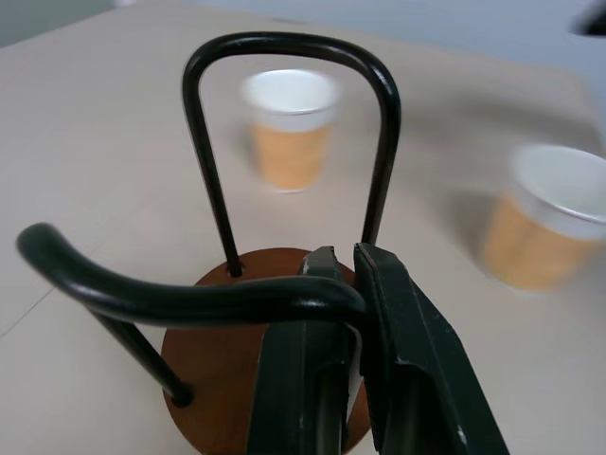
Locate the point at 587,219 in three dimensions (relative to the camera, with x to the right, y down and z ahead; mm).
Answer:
(161, -6, 209)

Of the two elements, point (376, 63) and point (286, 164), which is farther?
point (286, 164)

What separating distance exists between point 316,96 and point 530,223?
0.581 ft

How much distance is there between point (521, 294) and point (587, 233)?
6.8cm

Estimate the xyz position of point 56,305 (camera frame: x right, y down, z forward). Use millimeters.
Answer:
(-161, 50, 241)

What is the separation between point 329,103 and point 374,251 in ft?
0.736

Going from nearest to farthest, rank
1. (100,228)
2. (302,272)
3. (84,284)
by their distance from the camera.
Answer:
1. (84,284)
2. (302,272)
3. (100,228)

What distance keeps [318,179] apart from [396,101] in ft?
0.833

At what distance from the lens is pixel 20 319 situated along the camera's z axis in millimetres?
234

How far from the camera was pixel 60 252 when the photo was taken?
2.49 inches

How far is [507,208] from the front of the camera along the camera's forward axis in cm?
24.4

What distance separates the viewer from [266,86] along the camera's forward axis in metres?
0.302

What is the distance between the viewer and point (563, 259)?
0.234 meters

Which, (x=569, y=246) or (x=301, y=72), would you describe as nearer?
(x=569, y=246)

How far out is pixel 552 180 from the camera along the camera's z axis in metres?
0.250

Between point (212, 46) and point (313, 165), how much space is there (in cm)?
23.2

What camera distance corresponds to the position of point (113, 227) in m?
0.292

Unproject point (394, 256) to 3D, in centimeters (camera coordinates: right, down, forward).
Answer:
(2.0, 0.6, 8.3)

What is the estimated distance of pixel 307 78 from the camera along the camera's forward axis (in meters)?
0.309

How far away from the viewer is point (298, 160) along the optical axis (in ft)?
1.017

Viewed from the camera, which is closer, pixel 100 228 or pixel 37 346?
pixel 37 346

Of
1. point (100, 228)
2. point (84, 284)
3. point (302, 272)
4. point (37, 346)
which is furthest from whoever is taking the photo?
point (100, 228)

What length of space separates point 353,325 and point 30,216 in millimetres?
325
